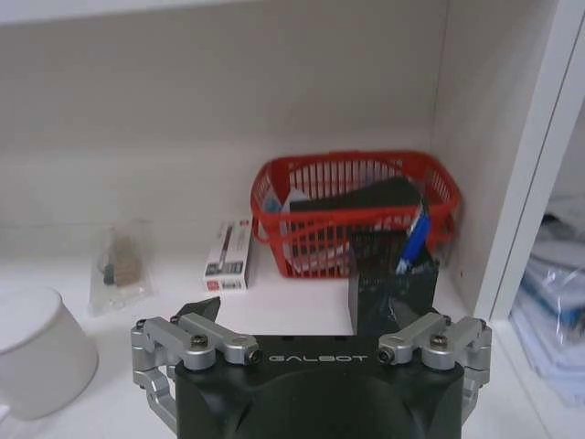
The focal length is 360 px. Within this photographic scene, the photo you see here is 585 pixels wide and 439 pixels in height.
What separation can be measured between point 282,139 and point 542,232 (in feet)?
1.244

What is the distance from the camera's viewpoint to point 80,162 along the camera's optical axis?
0.601m

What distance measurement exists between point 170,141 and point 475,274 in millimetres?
472

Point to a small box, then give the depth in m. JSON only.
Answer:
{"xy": [229, 257], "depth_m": 0.506}

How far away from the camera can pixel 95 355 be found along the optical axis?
0.395 m

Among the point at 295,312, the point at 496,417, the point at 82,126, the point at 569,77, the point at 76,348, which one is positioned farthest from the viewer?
the point at 82,126

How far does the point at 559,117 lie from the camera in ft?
0.914

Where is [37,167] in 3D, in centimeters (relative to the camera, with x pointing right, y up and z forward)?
(-43.4, 9.4, 61.3)

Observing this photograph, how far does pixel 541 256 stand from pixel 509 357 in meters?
0.129

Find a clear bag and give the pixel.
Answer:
[122, 265]

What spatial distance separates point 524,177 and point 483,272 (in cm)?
10.9

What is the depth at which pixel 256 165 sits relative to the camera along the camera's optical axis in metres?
0.583

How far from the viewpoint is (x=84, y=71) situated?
521 millimetres

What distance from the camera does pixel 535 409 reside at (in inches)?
12.47

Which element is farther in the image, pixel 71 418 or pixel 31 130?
pixel 31 130

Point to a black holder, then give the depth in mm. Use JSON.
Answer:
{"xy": [393, 293], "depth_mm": 335}

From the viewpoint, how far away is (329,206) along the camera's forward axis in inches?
20.43

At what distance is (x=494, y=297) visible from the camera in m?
0.383

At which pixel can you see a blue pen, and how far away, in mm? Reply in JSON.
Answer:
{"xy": [413, 241], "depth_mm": 358}

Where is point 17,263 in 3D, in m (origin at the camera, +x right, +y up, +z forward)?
(-0.442, -0.068, 0.580)

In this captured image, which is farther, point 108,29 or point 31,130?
point 31,130

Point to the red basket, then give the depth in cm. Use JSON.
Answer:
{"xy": [356, 215], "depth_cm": 39.5}
